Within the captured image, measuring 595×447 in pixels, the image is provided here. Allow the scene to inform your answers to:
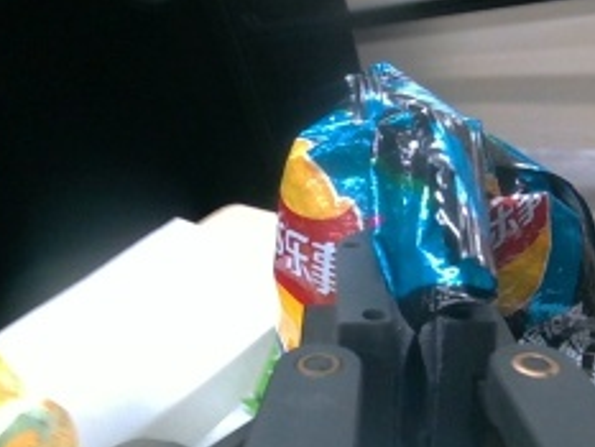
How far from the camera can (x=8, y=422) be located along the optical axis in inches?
9.69

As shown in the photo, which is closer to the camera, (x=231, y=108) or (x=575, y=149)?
(x=575, y=149)

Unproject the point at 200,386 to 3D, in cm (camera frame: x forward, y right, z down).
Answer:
(34.1, -5.8, 10.0)

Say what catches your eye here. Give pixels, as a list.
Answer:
- chip bag (443, 220)

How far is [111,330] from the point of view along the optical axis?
50.0 cm

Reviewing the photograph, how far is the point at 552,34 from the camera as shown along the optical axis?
130.6cm

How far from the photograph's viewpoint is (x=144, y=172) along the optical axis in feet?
5.150

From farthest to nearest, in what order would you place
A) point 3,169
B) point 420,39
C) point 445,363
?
1. point 420,39
2. point 3,169
3. point 445,363

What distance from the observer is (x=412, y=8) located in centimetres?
110.7

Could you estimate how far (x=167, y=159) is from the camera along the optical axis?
1.614 metres

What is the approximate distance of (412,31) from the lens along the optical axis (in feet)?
5.222

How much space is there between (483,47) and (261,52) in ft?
1.949

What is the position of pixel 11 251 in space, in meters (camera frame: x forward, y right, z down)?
(1.365, -0.671, 0.067)

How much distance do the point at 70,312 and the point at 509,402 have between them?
1.849 ft

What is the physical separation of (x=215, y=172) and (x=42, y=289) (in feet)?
1.916

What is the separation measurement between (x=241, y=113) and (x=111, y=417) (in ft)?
4.446

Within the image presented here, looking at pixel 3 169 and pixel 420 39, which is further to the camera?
pixel 420 39

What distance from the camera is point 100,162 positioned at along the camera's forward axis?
1488 mm
